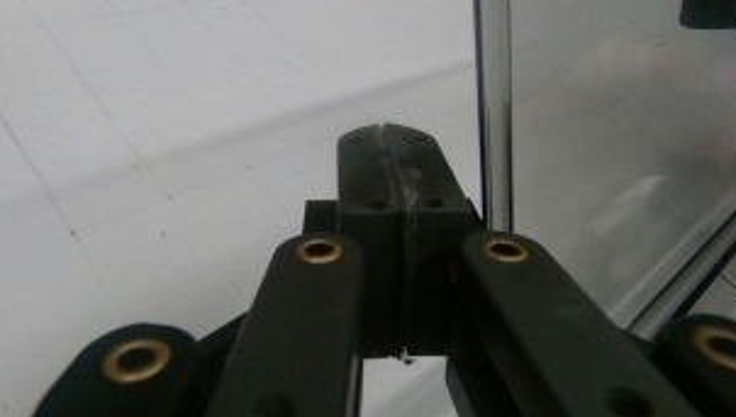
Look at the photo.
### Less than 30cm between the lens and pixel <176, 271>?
yes

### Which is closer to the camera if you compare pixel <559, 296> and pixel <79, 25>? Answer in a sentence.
Pixel <559, 296> is closest.

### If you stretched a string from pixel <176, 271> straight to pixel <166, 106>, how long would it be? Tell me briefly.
Estimated: 7.4cm.

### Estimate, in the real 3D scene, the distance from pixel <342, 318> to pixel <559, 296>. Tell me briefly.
Estimated: 2.8cm.

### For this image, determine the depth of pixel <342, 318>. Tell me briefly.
6.4cm.

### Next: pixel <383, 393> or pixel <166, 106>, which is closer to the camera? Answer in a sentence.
It looks like pixel <383, 393> is nearer.

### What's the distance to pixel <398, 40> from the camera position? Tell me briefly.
Maybe 27.2cm.

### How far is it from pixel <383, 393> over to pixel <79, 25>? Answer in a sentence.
I'd say 18.8cm.

